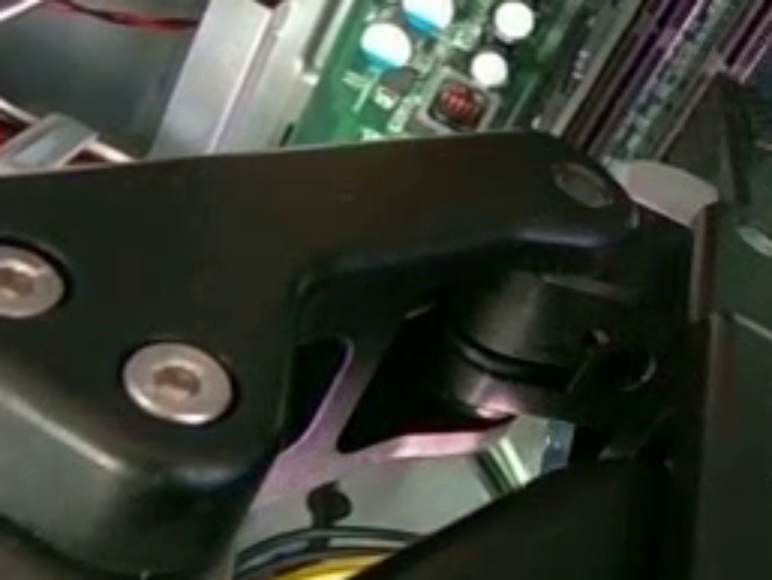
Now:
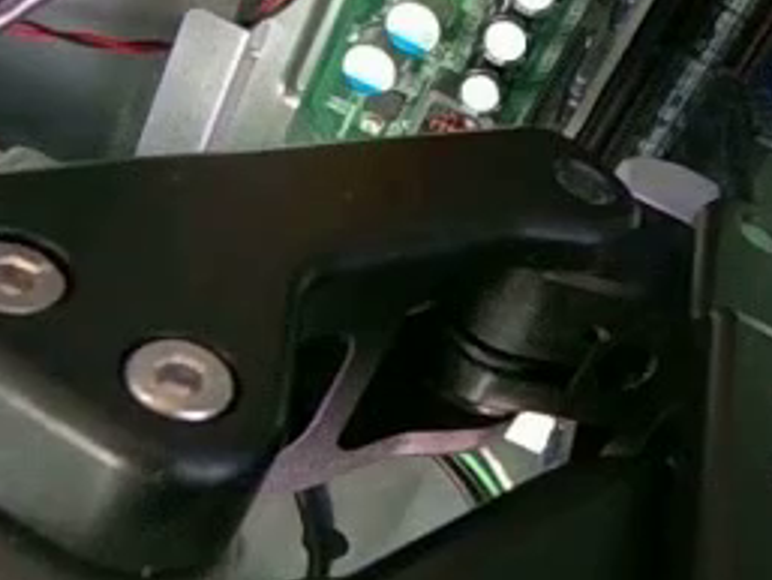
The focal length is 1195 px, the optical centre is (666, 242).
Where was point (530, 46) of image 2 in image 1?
[537, 25]
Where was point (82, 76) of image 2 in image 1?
[116, 49]
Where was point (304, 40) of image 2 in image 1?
[324, 18]
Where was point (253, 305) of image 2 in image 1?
on the gripper
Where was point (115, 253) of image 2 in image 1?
on the gripper
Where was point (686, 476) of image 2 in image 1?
on the gripper
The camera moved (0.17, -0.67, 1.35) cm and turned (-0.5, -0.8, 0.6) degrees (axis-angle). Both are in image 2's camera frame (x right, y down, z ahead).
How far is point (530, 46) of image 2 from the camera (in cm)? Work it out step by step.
In image 1: (537, 25)
Lens distortion: small
With the camera's turn undone = (537, 25) rotated by (0.5, 0.8, -0.6) degrees = (551, 16)
Parallax in y = 16 - 46 = -30 px
Pixels from centre = 16 - 242 = -226 px
Depth = (focal length * move down - pixels from centre * move ahead) / parallax = (1195 * (-0.67) - (-226) * 1.35) / (-30) = (-800.65 - (-305.1)) / (-30) = -495.55 / (-30) = 16.5 cm
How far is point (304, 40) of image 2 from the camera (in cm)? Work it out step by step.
In image 1: (324, 18)
Lens distortion: small
With the camera's turn undone = (324, 18) rotated by (0.5, 0.8, -0.6) degrees = (339, 12)
Parallax in x = 339 - 304 = 35 px
Pixels from centre = 339 - 666 = -327 px
Depth = (focal length * move right - pixels from centre * move ahead) / parallax = (1195 * 0.17 - (-327) * 1.35) / 35 = (203.15 - (-441.45)) / 35 = 644.6 / 35 = 18.4 cm
